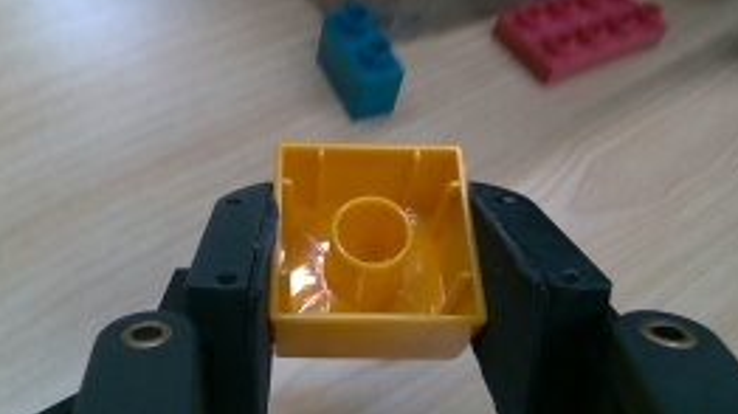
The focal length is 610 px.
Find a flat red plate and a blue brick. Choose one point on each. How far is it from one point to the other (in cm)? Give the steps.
Flat red plate: pixel (581, 26), depth ≈ 22.6 cm
Blue brick: pixel (361, 60), depth ≈ 19.0 cm
Offset across the image ≈ 8.8 cm
Depth offset = 22.6 − 19.0 = 3.6 cm
Total distance = √(offset across the image² + depth offset²) = √(8.8² + 3.6²) = 9.5 cm
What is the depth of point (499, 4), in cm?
23.1
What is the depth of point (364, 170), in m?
0.100
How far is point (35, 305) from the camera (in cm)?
15.1
